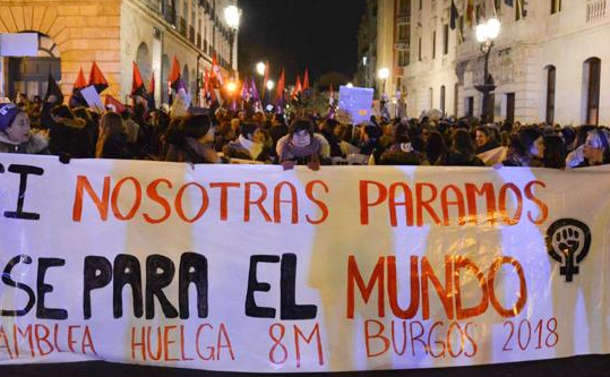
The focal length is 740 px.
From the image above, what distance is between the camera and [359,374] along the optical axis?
4731mm

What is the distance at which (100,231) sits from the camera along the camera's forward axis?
467cm

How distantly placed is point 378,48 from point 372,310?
7106cm

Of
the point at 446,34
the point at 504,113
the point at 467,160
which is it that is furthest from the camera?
the point at 446,34

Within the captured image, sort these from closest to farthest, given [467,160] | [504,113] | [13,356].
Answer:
[13,356], [467,160], [504,113]

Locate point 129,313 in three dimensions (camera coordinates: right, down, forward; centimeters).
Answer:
(-109, 77, 457)

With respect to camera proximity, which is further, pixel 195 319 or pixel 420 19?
pixel 420 19

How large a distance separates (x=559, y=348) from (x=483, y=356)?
549mm

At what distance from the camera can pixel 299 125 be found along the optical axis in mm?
7188

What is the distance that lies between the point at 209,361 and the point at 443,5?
134 ft

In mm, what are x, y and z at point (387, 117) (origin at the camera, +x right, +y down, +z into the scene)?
(2395, -2067, 21449)

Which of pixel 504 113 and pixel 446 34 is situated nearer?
pixel 504 113

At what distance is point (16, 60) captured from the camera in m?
25.8

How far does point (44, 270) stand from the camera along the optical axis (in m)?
4.62

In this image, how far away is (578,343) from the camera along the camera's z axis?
4925 mm

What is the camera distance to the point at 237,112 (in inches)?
763

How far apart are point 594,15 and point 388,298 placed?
20.7 m

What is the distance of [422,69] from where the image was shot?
4763 cm

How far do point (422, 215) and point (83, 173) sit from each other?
222 cm

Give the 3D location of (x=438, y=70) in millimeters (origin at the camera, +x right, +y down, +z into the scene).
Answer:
(7810, -6885, 43323)

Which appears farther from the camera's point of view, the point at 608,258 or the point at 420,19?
the point at 420,19

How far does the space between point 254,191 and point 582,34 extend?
2162cm

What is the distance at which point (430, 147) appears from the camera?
25.3 ft
